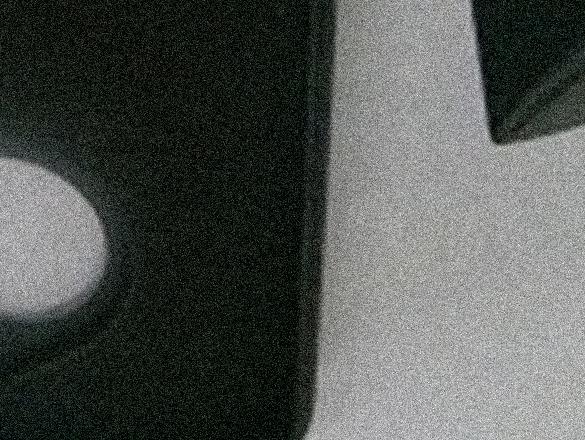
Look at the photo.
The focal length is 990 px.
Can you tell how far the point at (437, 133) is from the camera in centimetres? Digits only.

12.9

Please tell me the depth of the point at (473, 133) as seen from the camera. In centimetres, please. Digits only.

13.0

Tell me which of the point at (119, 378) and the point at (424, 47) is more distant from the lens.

point at (119, 378)

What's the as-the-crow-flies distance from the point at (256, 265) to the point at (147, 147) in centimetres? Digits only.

2.3

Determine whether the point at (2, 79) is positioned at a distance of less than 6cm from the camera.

No.

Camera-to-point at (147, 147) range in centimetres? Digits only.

12.5

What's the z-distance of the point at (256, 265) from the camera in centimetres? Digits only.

13.7

